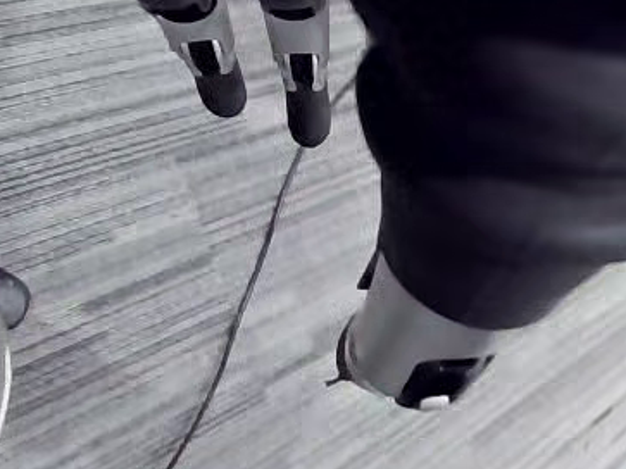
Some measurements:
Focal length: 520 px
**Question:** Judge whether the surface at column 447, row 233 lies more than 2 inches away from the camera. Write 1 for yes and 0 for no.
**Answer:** 1

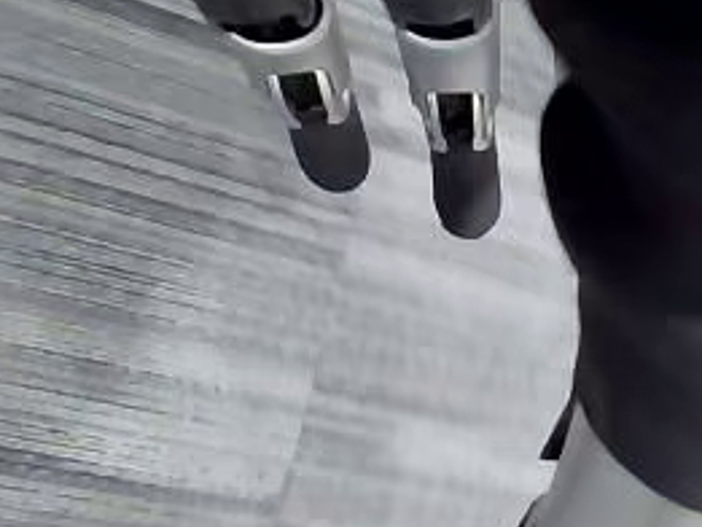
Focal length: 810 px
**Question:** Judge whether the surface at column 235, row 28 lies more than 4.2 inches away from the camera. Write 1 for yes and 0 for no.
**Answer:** 1

